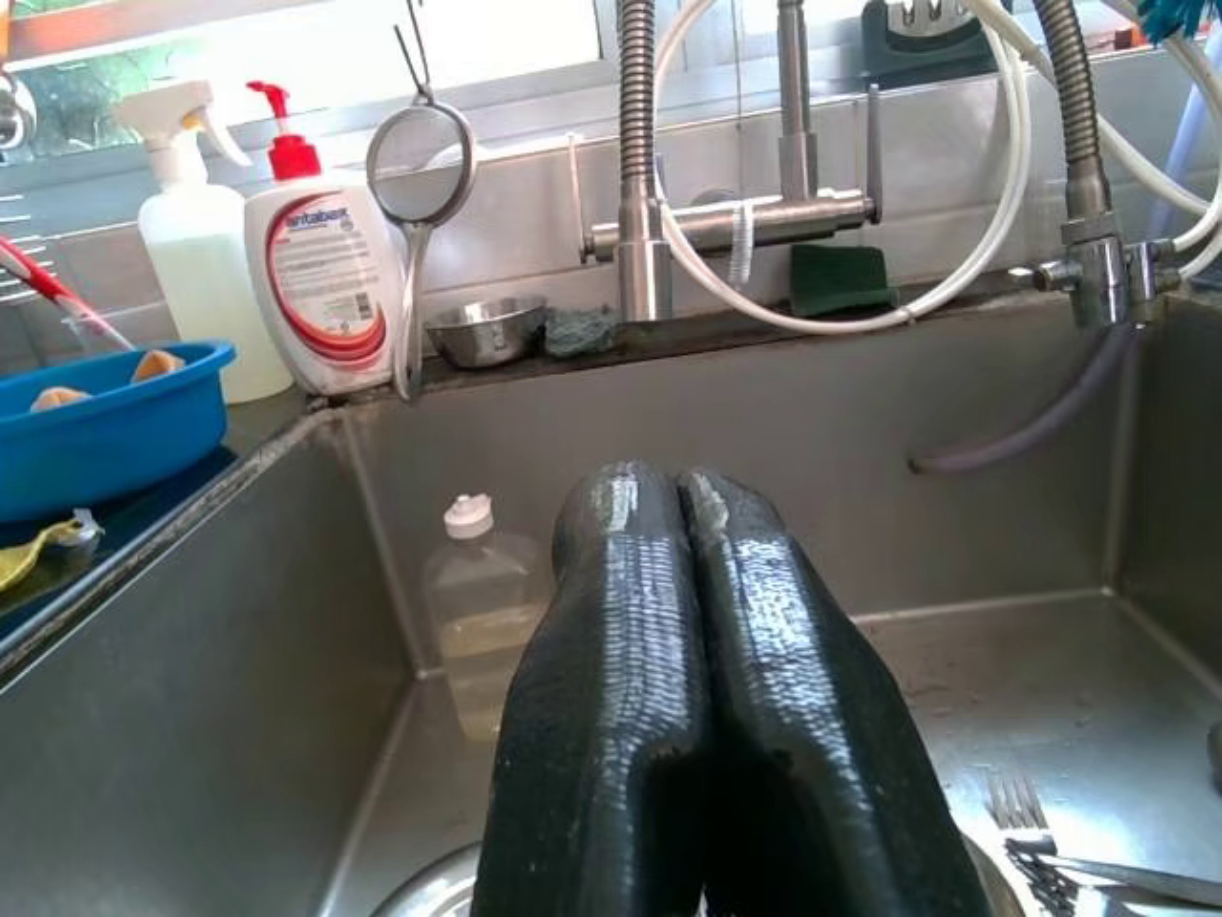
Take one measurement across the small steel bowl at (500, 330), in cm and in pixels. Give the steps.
Physical span ≈ 7.4 cm
Opposite edges: (433, 344), (544, 322)
Apparent span = sqrt((544 - 433)^2 + (344 - 322)^2) = 113 px
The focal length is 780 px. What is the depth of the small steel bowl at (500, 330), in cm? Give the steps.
Distance = focal length * physical span / apparent span = 780 * 7.4 / 113 = 51.1 cm
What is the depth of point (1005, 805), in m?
0.412
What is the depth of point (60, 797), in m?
0.265
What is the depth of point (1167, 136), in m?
0.481
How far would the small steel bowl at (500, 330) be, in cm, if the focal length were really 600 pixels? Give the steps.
Distance = focal length * physical span / apparent span = 600 * 7.4 / 113 = 39.3 cm
